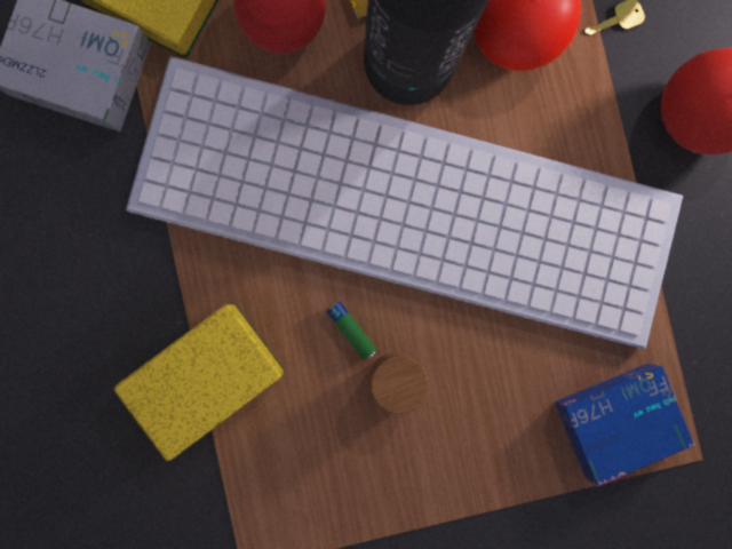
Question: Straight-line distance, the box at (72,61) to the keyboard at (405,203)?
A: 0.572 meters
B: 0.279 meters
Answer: B

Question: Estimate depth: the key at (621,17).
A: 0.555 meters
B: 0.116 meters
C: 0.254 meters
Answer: A

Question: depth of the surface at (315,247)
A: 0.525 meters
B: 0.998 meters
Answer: A

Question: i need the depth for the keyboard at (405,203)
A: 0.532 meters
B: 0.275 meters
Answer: A

